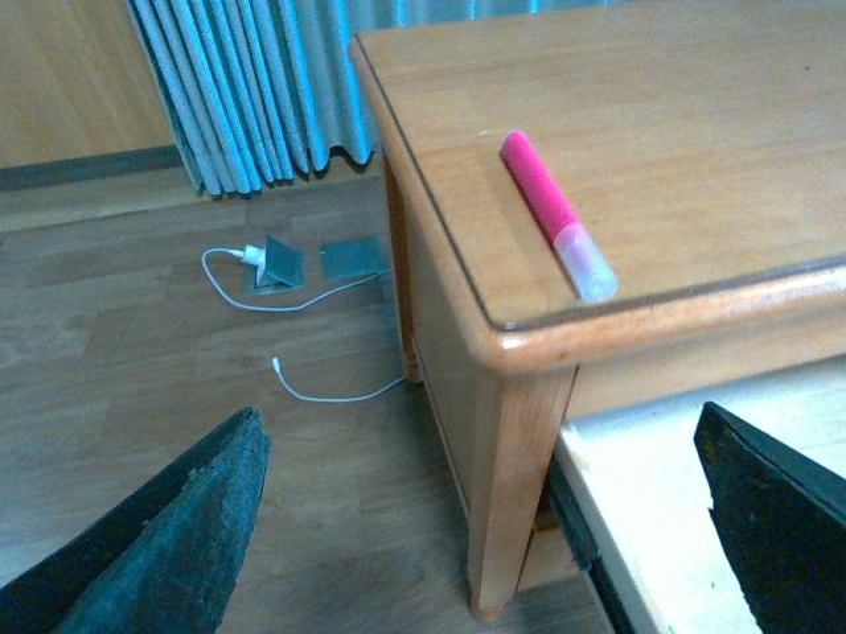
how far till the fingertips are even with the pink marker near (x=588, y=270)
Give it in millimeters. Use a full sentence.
Counting only the direction the gripper points, the pink marker near (x=588, y=270) is ahead of the jaw tips by 125 millimeters.
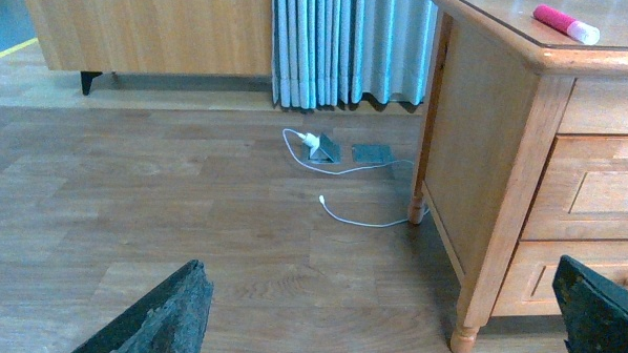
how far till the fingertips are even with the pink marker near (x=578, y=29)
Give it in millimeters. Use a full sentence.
Counting only the direction the gripper points, the pink marker near (x=578, y=29) is ahead of the jaw tips by 355 millimeters.
